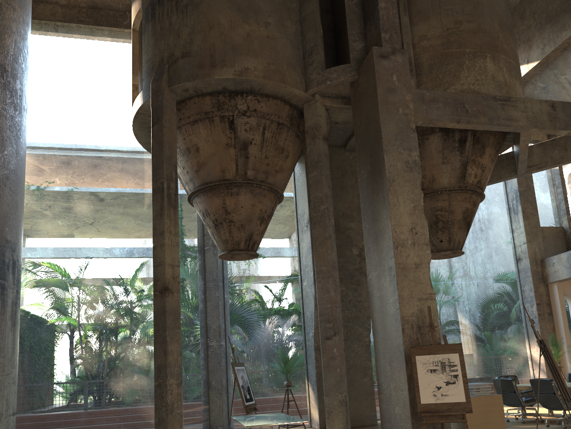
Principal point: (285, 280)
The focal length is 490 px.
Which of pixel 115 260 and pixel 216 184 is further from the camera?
pixel 115 260

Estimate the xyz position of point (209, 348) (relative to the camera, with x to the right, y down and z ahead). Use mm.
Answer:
(-1870, 1679, 12125)

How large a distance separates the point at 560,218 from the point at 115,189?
39.6 metres

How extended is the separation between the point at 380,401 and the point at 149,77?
7.10 m

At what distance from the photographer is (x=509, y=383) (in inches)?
386

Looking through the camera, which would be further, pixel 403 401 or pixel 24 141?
pixel 24 141

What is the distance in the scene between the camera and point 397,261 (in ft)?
24.4

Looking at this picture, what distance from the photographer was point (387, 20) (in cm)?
827

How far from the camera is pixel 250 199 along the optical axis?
9486 millimetres

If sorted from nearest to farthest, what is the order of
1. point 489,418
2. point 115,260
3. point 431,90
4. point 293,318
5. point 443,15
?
1. point 489,418
2. point 431,90
3. point 443,15
4. point 115,260
5. point 293,318

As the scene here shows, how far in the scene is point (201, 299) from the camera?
3961cm

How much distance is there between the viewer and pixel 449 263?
55.0 m

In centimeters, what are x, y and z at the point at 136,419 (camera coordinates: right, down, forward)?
(-1130, 1054, 3727)

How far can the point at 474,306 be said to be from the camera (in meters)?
53.6

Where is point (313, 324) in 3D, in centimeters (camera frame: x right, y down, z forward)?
(62, 97, 1092)

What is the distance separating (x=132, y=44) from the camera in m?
10.1

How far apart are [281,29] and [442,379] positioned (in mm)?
6749

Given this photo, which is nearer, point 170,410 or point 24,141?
point 170,410

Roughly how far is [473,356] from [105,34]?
153 ft

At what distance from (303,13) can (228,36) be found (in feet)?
5.66

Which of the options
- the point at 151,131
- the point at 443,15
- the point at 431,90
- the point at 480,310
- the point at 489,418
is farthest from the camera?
the point at 480,310

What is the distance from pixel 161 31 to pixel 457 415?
26.9 feet

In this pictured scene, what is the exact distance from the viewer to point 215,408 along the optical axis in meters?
11.8
